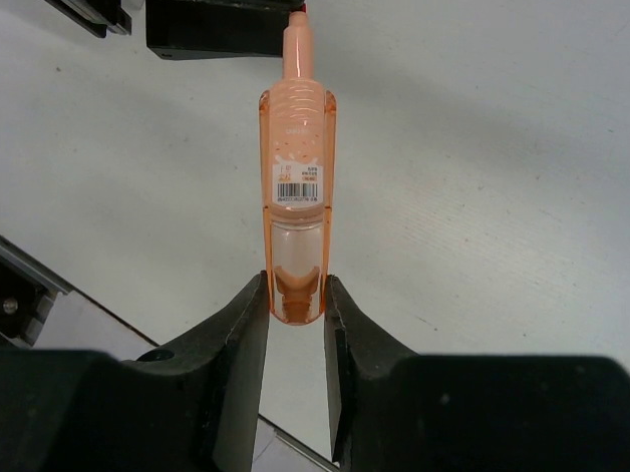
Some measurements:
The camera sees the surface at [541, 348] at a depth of 32.6 cm.
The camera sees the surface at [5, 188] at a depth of 47.1 cm.
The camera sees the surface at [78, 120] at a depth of 45.4 cm.
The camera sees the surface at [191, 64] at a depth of 42.6 cm.
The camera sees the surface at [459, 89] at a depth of 36.0 cm.
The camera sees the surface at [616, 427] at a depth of 3.0 cm.
